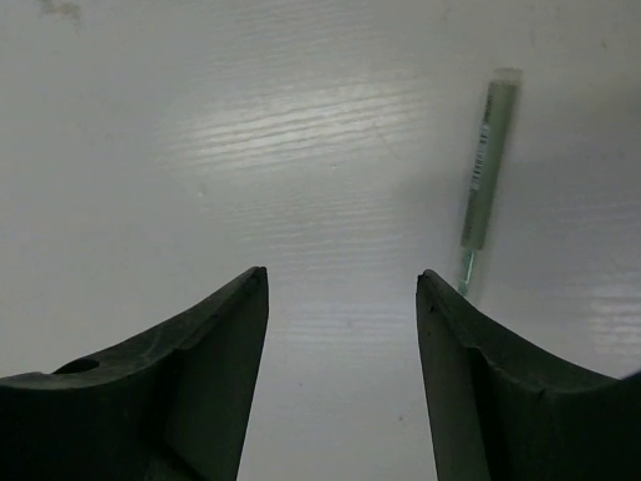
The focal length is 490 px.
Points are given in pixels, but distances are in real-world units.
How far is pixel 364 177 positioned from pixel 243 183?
6.6 centimetres

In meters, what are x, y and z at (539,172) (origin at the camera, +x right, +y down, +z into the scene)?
(0.098, -0.030, 0.211)

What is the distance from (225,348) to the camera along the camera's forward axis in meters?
0.11

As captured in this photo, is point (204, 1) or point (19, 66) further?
point (19, 66)

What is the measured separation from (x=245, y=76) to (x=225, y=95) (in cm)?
1.5

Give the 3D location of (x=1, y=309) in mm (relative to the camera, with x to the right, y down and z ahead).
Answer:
(-215, 46, 348)

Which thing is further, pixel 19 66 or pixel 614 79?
pixel 19 66

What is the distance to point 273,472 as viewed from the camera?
0.31 metres

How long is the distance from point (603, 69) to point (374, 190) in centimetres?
11.3

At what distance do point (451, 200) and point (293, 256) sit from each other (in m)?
0.09

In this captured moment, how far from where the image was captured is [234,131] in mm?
254

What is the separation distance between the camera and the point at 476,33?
203 millimetres

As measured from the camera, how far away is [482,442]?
0.07 m

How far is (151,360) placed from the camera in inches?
3.26

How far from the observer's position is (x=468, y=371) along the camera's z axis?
77mm

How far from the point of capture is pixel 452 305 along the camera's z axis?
10.9 cm

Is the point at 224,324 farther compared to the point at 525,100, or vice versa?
the point at 525,100

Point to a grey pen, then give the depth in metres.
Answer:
(488, 172), 0.211 metres
